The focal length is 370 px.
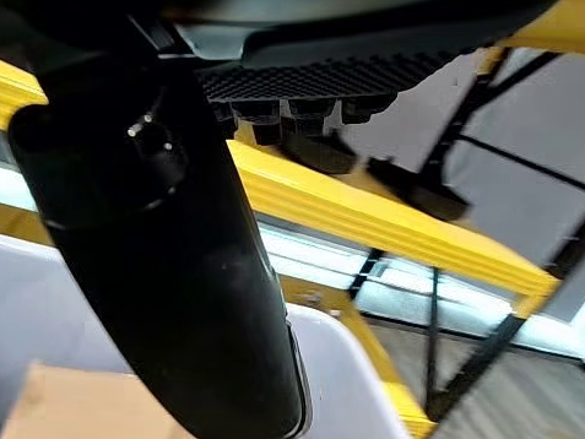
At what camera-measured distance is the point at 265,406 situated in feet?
0.277

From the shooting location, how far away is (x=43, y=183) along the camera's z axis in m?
0.052

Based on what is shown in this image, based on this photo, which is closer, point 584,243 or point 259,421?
point 259,421

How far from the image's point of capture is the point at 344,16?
2.02 inches

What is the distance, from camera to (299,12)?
0.166ft

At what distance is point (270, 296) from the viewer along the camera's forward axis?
0.075m

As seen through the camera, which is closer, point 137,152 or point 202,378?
point 137,152

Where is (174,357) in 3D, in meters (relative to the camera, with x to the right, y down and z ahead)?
(-0.023, 0.027, 0.070)

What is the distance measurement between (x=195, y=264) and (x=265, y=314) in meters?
0.020

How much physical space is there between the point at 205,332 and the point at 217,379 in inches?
0.55

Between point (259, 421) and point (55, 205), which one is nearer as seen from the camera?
point (55, 205)

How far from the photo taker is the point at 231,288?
0.066 metres

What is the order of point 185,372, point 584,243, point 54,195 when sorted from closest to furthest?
point 54,195 < point 185,372 < point 584,243

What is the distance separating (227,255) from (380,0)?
4.4 cm

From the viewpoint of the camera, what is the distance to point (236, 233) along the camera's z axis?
0.066 metres

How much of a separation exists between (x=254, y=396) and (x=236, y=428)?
12mm

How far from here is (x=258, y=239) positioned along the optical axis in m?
0.072

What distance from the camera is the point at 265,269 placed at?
2.90 inches

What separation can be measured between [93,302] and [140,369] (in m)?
0.018

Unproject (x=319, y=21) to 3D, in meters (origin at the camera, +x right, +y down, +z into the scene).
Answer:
(0.004, -0.027, 0.052)

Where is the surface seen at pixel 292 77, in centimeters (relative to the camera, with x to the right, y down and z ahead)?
(0.0, -2.7, 7.0)

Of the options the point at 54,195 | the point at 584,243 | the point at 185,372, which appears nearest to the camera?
the point at 54,195

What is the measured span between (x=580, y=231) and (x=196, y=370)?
2.454 ft
